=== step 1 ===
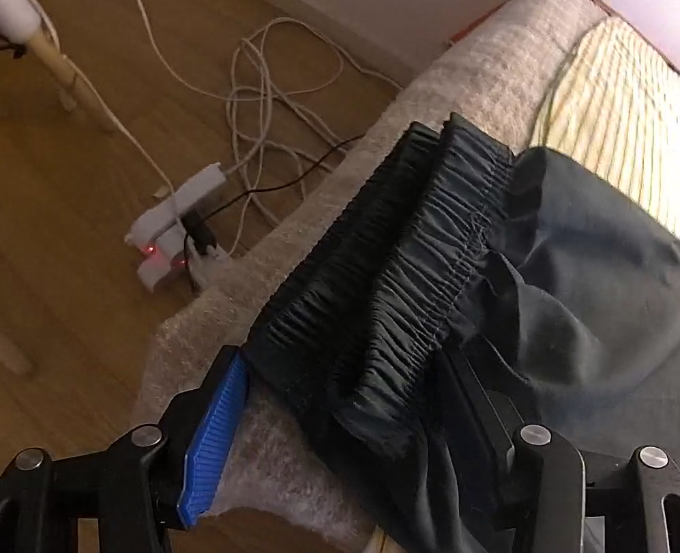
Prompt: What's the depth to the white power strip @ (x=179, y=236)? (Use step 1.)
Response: 425 mm

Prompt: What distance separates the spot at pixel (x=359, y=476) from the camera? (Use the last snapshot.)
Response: 100 mm

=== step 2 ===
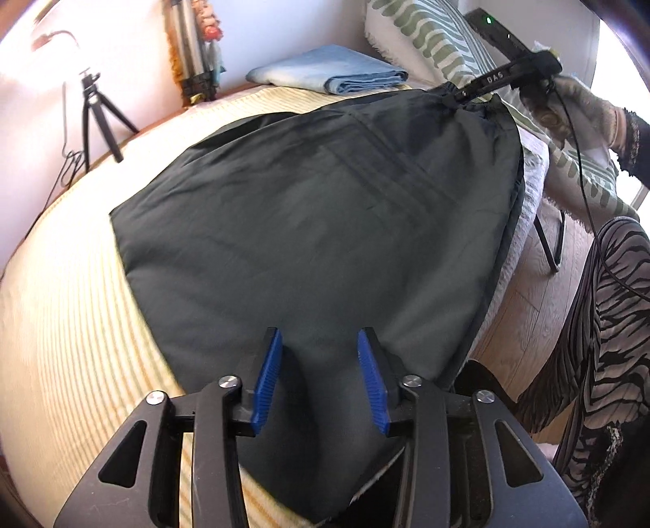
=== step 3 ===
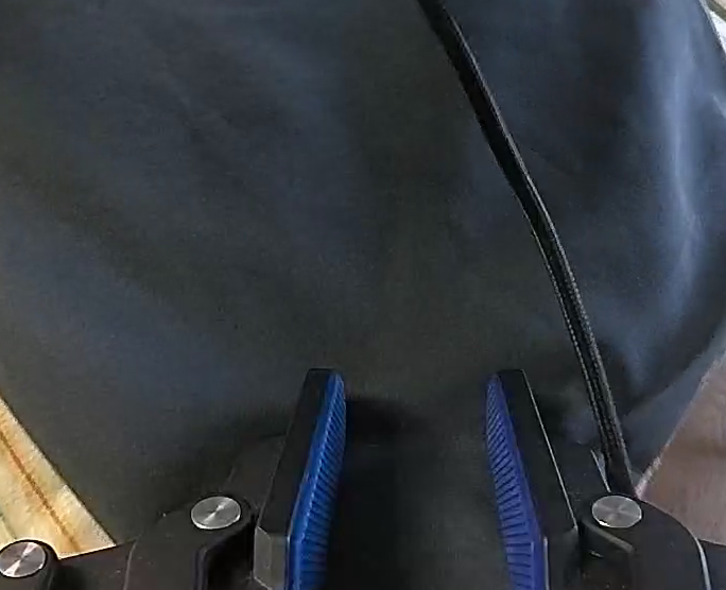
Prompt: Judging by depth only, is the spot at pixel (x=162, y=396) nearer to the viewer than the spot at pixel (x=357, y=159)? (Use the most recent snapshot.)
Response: yes

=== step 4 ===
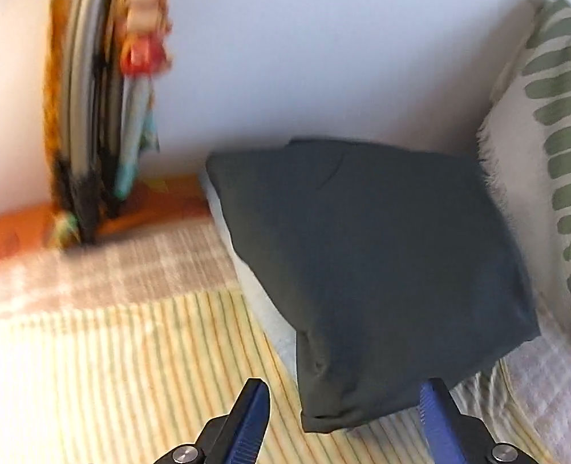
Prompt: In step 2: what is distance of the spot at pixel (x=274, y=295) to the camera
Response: 130 mm

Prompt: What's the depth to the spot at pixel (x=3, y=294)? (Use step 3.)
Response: 119 mm

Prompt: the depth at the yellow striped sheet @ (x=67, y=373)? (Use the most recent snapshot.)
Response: 192 mm

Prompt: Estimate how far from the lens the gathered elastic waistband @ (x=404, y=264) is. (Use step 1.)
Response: 108 mm

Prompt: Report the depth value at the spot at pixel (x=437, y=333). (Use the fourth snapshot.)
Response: 214 mm

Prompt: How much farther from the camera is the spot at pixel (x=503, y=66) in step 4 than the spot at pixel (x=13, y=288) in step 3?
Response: 330 mm

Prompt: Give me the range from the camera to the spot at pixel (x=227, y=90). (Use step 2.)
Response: 428 mm

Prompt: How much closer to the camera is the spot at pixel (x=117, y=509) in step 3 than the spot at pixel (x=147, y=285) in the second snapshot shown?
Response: 25 mm

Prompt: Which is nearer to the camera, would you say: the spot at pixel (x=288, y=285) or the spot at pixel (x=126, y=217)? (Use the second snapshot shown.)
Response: the spot at pixel (x=288, y=285)

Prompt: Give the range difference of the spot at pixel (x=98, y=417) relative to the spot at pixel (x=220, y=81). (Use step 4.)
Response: -148 mm

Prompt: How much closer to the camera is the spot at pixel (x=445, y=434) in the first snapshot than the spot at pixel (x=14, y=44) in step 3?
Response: 48 mm

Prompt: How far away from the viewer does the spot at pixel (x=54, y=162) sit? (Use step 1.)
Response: 481 mm

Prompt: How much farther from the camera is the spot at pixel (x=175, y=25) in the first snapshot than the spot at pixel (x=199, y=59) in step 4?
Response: 318 mm

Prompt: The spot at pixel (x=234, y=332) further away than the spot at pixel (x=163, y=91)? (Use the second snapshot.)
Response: no

